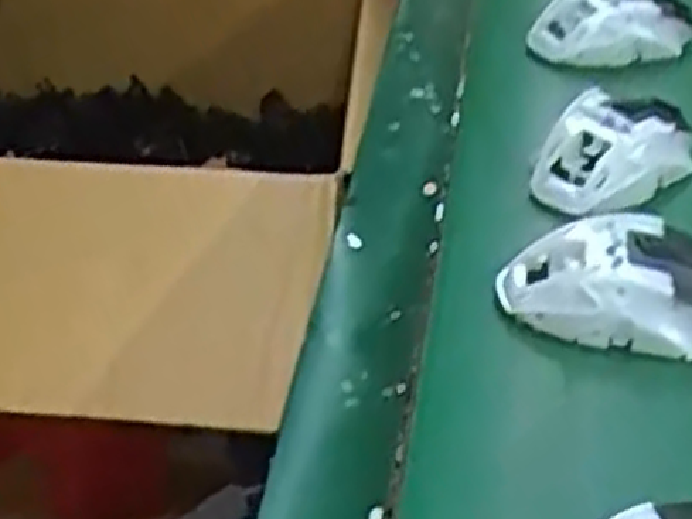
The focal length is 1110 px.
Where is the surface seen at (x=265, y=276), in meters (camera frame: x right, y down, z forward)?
(-0.048, 0.010, 0.661)

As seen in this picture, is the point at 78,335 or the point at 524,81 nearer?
the point at 524,81

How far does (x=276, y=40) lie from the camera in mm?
1118

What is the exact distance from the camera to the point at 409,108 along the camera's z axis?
68.4cm

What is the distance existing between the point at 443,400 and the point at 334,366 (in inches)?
2.01

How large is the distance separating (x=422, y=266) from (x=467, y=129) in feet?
0.45

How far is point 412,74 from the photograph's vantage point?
0.71 meters

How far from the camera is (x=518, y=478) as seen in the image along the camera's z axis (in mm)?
466

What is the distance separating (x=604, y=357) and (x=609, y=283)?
35 mm

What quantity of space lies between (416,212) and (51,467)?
0.82 metres

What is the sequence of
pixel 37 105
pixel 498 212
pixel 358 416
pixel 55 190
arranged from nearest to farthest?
pixel 358 416 < pixel 498 212 < pixel 55 190 < pixel 37 105

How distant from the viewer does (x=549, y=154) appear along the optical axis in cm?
61.1

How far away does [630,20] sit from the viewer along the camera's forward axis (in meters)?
0.73

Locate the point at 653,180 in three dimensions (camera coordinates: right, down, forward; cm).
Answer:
(16.8, -4.3, 60.6)

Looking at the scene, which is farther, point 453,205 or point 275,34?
point 275,34

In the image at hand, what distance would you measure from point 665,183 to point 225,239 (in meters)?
0.26

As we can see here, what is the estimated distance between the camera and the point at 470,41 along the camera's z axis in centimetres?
74.4

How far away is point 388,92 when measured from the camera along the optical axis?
0.70 metres

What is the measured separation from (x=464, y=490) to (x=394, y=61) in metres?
0.35

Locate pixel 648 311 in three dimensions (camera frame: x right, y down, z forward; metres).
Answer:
(0.140, 0.024, 0.509)

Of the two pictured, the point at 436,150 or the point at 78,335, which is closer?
the point at 436,150

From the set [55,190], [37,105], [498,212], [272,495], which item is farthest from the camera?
[37,105]

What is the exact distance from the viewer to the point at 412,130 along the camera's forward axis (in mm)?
665
